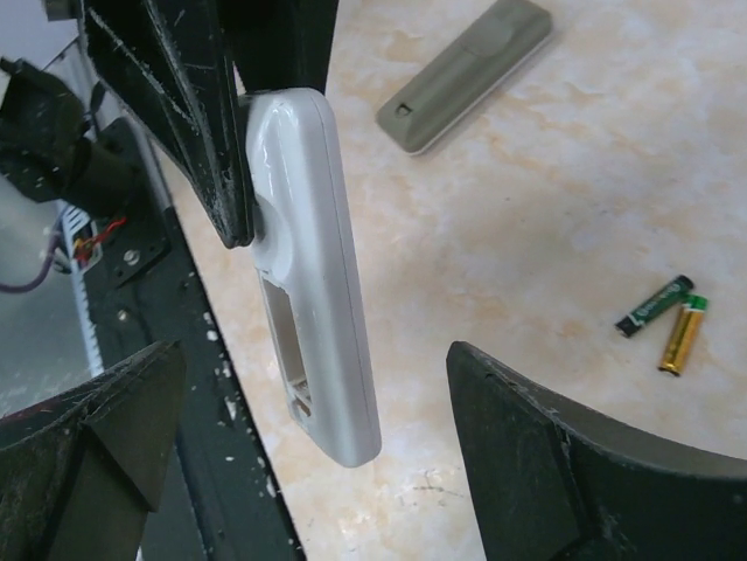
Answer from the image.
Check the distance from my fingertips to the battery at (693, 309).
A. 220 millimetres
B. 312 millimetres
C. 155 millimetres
A
